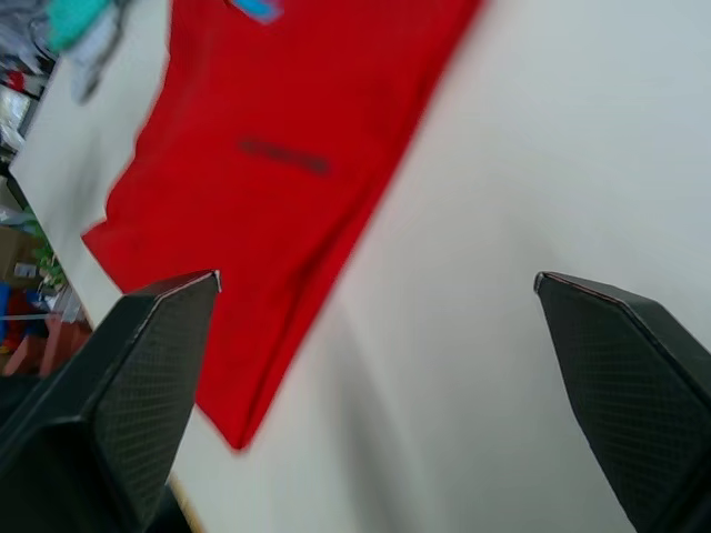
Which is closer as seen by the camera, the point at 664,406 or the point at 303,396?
the point at 664,406

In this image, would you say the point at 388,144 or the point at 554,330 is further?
the point at 388,144

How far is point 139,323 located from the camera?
6.5 cm

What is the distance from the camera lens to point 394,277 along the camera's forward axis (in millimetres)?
172

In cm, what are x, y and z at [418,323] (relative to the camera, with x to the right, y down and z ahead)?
(2.2, 2.2, 15.8)

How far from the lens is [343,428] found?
0.16 metres

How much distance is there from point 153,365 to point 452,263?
0.366ft

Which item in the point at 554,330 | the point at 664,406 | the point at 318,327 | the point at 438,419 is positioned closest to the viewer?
the point at 664,406

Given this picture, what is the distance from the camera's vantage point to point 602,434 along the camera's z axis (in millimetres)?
76

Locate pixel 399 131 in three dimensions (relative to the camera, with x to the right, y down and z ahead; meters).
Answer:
(0.019, -0.057, 0.191)

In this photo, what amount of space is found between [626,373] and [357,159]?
0.504ft

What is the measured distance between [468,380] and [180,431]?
3.51 inches

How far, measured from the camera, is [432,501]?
13.1 centimetres

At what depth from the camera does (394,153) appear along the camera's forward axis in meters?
0.19

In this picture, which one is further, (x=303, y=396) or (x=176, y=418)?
(x=303, y=396)

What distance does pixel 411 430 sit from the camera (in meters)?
0.14

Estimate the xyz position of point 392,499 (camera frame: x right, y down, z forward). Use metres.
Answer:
(0.012, 0.077, 0.141)

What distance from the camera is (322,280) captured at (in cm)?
19.2

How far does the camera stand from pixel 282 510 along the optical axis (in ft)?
0.56

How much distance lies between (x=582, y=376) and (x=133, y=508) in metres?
0.08

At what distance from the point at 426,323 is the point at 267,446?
0.09 meters

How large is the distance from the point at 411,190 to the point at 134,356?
0.14m

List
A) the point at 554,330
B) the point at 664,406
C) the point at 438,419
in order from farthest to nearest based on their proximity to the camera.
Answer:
the point at 438,419, the point at 554,330, the point at 664,406
